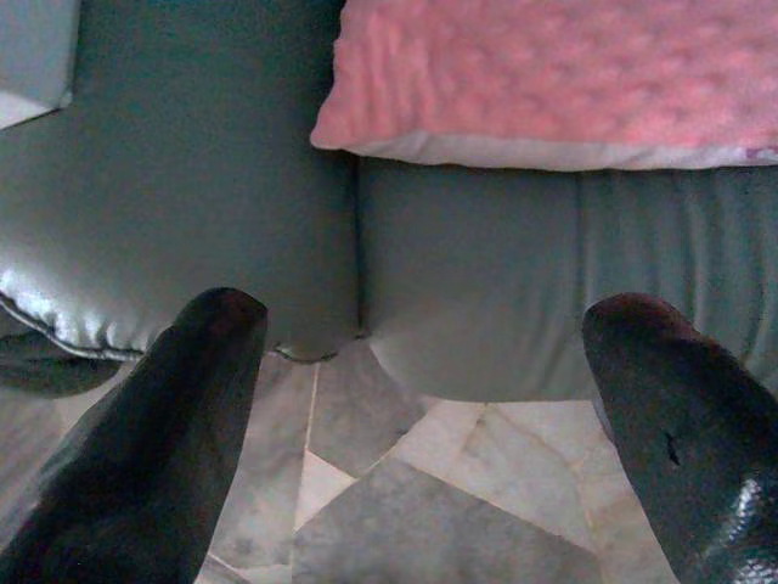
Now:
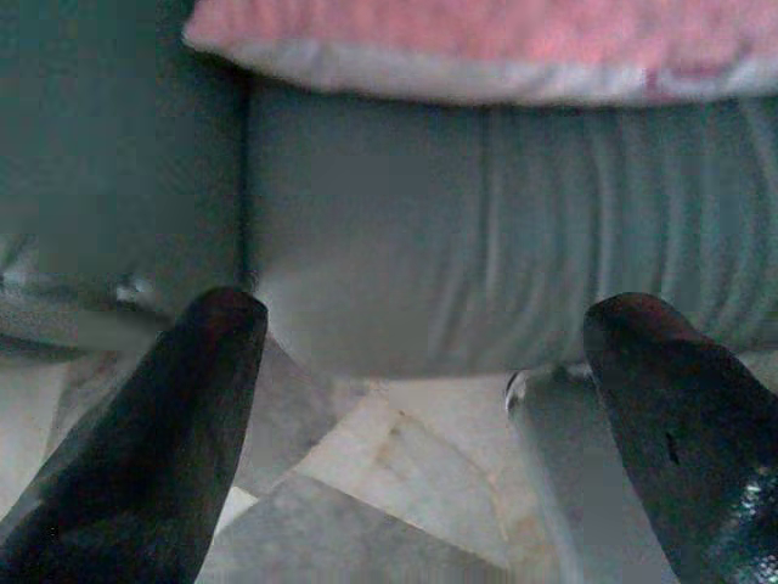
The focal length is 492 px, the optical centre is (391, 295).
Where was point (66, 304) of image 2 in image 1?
hidden
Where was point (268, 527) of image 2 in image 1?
[366, 505]
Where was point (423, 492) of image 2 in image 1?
[509, 478]
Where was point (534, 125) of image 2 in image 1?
[628, 185]
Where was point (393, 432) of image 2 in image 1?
[479, 422]
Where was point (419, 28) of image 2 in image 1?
[522, 120]
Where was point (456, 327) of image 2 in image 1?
[554, 369]
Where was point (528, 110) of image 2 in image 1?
[622, 170]
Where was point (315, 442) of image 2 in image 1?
[406, 430]
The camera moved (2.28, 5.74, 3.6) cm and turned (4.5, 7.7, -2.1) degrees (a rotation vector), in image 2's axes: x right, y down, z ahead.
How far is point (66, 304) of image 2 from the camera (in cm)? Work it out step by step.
Same point in image 1: hidden, so can't triangulate
Depth by eye ≈ 23.1 cm
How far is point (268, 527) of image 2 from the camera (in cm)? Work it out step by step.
Same point in image 1: (366, 505)
Lens distortion: small
With the camera's turn undone = (366, 505) rotated by (-4.5, -7.7, 2.1) degrees = (288, 554)
Disparity in y = 554 - 527 = 27 px
Pixels from centre = 554 - 295 = 259 px
Depth = (focal length * move down - pixels from centre * move ahead) / disparity = (492 * 5.74 - 259 * 3.6) / 27 = (2824.08 - 932.4) / 27 = 1891.68 / 27 = 70.1 cm
